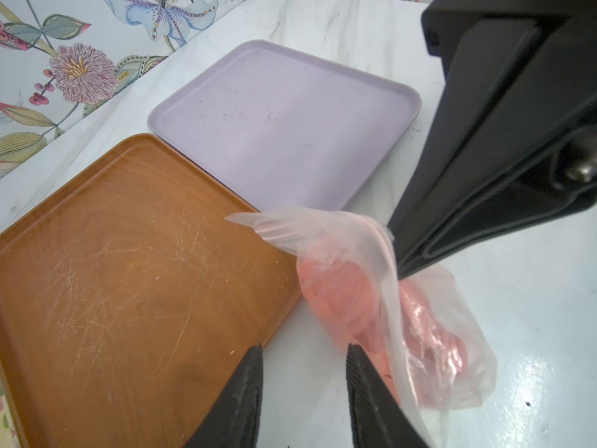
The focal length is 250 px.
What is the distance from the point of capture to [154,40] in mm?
466

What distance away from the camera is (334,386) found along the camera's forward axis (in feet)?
0.57

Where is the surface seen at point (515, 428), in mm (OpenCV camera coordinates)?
(129, 114, 148)

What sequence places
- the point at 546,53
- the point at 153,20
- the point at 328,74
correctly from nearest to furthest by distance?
1. the point at 546,53
2. the point at 328,74
3. the point at 153,20

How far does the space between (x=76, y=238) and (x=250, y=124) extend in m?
0.22

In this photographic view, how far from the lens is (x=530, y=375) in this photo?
158 millimetres

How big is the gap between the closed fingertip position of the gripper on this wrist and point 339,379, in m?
0.10

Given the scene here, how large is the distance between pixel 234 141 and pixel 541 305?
0.32 metres

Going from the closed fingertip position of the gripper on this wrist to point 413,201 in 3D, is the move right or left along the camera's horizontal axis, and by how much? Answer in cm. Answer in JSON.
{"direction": "right", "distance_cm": 3.5}

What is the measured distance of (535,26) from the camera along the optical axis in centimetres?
6.5

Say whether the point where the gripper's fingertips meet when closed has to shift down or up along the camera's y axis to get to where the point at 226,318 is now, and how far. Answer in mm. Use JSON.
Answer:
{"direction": "down", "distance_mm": 23}

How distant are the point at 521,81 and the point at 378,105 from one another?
0.25 m

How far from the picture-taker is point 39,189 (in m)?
0.33

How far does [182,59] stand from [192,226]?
1.125 feet

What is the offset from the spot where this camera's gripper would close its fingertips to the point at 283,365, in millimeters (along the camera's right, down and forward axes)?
(-14, 48, 89)

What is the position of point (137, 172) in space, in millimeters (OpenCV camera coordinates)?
(-196, -59, 311)

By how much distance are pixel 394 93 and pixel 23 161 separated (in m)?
0.55

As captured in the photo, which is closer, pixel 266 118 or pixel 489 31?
pixel 489 31

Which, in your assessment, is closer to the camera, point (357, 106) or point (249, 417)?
point (249, 417)

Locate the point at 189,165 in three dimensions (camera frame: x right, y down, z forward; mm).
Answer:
(-123, -62, 288)

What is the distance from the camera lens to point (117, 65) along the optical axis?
43.8cm

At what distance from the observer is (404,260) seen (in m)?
0.09

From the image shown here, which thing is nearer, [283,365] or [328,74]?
[283,365]

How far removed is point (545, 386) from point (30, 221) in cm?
48.9

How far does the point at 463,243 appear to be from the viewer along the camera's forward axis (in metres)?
0.09

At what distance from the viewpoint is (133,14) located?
42.6 centimetres

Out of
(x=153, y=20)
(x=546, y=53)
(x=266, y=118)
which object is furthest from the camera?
(x=153, y=20)
